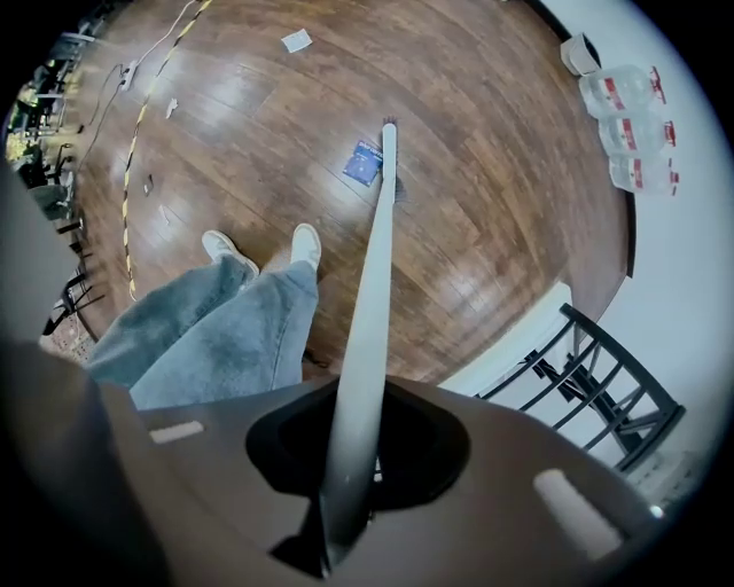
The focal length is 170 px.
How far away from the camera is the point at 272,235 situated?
579mm

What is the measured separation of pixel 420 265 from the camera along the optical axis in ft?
2.13

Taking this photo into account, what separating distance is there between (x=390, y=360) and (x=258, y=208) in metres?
0.92

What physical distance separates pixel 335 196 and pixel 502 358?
119.7 centimetres

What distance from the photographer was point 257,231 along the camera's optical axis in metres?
0.57

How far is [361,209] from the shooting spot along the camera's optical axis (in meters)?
0.55

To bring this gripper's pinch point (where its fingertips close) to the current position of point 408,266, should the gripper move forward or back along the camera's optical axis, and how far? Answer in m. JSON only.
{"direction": "forward", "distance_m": 0.544}

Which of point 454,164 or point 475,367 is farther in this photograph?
point 475,367

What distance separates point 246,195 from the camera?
505 mm

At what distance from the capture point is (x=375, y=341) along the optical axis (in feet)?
0.34

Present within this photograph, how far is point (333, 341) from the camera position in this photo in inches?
31.78

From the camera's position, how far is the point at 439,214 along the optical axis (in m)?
0.56

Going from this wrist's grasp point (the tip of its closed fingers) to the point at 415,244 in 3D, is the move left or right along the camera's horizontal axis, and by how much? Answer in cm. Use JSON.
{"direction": "right", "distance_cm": 20.0}

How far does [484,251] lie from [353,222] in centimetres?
54.4

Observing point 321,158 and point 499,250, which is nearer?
point 321,158

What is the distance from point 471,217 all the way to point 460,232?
0.242ft

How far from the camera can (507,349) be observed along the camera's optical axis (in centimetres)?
82.0

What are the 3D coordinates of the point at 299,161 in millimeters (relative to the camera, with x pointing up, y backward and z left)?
(420, -470, 208)

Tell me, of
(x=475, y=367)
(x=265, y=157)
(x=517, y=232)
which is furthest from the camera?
(x=475, y=367)

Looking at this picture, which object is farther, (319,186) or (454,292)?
(454,292)

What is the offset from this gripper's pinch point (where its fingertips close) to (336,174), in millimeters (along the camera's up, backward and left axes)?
(426, -392, 80)

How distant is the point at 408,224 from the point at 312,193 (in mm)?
346

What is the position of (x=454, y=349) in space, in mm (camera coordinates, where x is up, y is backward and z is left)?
(-332, -871, -508)

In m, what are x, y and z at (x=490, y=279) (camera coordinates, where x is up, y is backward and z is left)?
(0.048, -0.684, -0.576)

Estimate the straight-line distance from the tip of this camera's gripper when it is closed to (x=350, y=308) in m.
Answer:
0.62

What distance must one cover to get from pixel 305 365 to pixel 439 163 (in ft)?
3.60

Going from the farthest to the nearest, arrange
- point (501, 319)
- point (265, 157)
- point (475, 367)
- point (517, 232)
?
point (475, 367) → point (501, 319) → point (517, 232) → point (265, 157)
